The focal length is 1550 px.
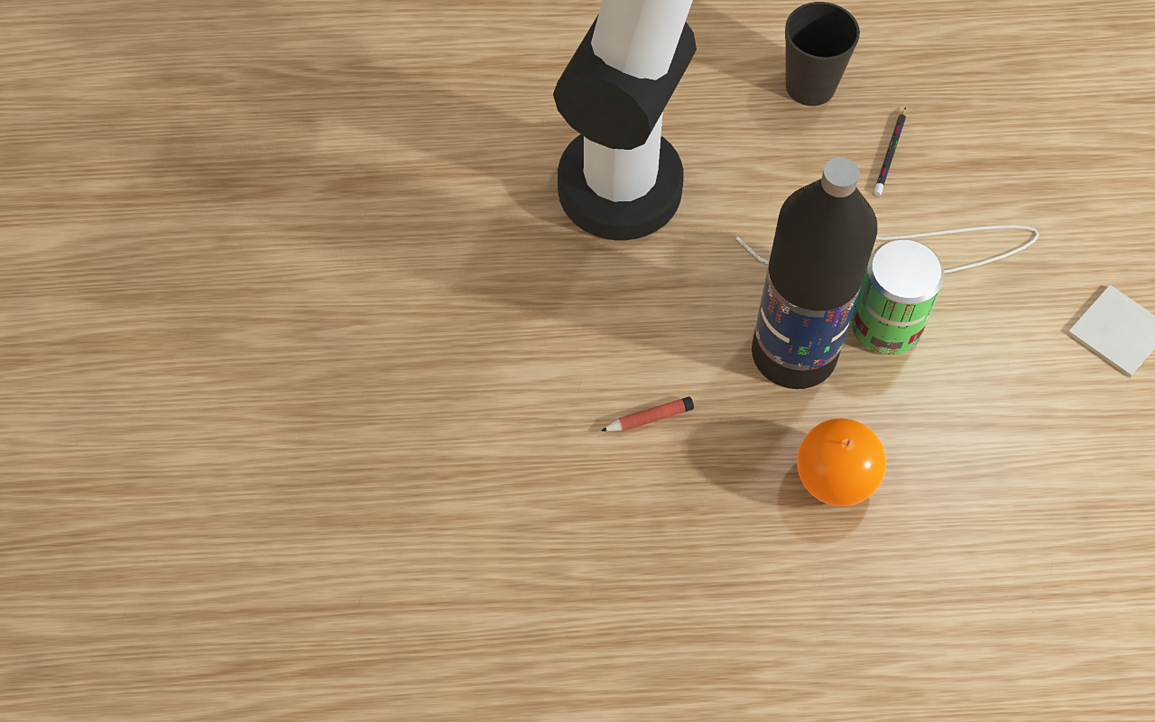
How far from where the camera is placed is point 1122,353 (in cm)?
156.7

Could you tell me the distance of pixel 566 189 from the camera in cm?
162.6

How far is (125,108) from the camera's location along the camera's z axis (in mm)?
1718

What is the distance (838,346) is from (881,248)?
103 mm

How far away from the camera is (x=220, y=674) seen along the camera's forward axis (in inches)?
55.51

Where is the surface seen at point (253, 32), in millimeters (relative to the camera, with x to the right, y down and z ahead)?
(-372, -377, 1772)

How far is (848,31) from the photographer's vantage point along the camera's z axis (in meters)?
1.675

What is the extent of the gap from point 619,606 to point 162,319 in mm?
558

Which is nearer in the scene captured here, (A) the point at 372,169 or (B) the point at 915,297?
(B) the point at 915,297

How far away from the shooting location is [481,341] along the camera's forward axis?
1578 mm

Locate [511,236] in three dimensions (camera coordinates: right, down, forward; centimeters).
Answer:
(-7.0, -13.2, 163.9)

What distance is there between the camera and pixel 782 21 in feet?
5.845

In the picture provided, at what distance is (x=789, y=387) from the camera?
61.07 inches

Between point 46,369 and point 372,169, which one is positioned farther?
point 372,169

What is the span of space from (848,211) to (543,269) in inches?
15.81

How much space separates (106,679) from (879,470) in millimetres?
736

